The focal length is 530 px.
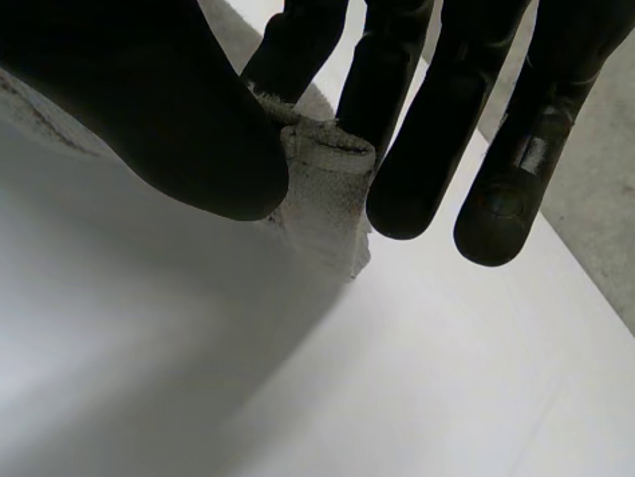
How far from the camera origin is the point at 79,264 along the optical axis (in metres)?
0.304

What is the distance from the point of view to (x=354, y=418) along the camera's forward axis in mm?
352

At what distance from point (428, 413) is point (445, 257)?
7.16 inches

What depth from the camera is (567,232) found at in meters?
0.721

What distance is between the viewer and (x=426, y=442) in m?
0.375

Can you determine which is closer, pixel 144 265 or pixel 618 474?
pixel 144 265

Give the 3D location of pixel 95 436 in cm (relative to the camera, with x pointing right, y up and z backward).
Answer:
(-11.2, -10.0, -26.6)

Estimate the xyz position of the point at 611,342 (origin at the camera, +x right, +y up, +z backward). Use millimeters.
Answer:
(365, -129, -645)

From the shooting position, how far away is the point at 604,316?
678mm

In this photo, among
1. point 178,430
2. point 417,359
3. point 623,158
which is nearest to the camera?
point 178,430

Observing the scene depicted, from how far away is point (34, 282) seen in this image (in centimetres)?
28.6

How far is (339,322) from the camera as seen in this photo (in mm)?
395

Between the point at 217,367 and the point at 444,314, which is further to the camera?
the point at 444,314

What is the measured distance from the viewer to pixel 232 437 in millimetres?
302

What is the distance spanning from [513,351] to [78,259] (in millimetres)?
392

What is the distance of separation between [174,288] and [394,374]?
174mm

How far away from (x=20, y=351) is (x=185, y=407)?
0.090 meters

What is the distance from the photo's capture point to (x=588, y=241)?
0.708 m

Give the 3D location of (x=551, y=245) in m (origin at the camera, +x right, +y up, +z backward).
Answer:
(0.311, -0.010, -0.697)

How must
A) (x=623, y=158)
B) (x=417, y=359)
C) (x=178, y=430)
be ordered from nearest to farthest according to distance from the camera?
(x=178, y=430), (x=417, y=359), (x=623, y=158)

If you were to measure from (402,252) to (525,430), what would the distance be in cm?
18.7

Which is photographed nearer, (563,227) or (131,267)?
(131,267)

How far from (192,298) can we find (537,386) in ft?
1.120
